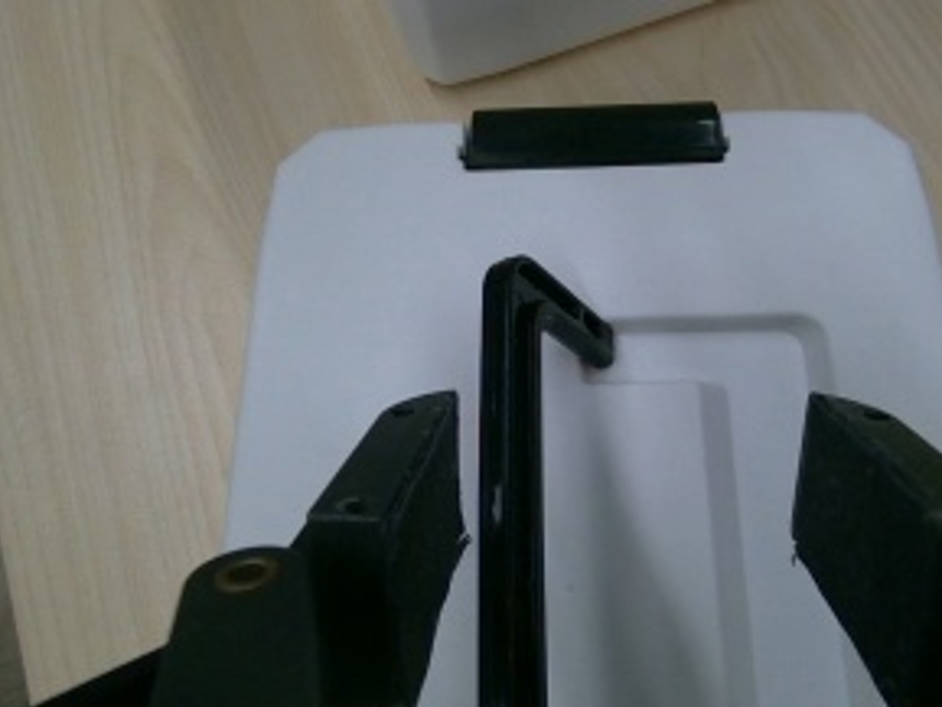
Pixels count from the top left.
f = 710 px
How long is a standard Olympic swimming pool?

50 metres

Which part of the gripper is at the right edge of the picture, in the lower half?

A dark gripper jaw

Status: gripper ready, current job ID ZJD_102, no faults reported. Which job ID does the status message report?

The status message reports job ID ZJD_102.

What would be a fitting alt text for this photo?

A robot gripper's dark jaws reach around the black handle of a pale plastic lid.

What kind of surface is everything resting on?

It is all resting on a light surface with a wood-grain pattern.

